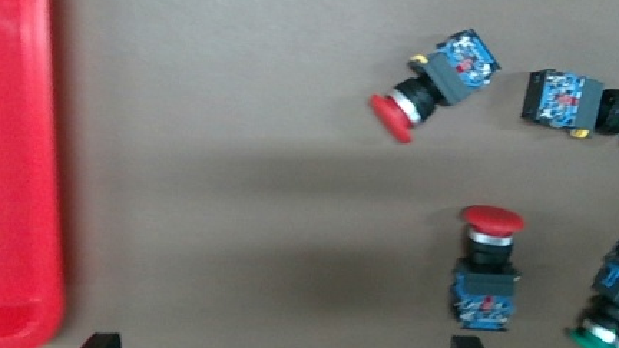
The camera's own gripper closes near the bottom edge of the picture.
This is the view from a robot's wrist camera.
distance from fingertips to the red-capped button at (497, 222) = 8.9 inches
